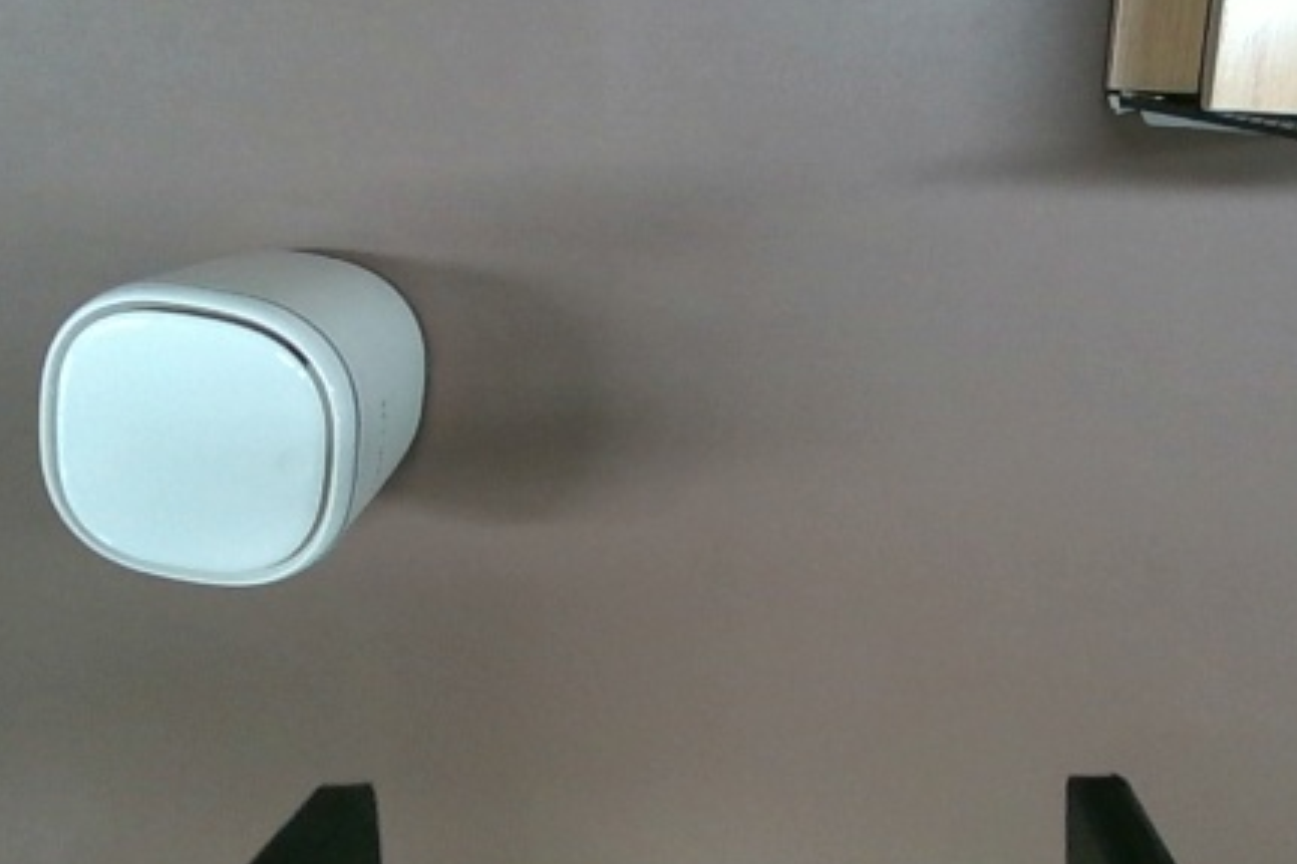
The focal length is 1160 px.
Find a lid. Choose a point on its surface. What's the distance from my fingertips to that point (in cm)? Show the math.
Where the fingertips would meet: at (734, 768), depth ≈ 15.5 cm
Lid: at (188, 425), depth ≈ 48.2 cm
Ahead = object depth − fingertip depth = 48.2 − 15.5 = 32.7 cm
Right of the fingertips ≈ -24.9 cm
Down from the fingertips ≈ -3.0 cm
Straight-line distance = √(ahead² + right² + down²) = √(32.7² + (-24.9)² + (-3.0)²) = 41.2 cm
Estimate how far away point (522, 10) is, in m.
0.571
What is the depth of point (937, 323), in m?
0.612
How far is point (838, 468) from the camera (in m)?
0.632
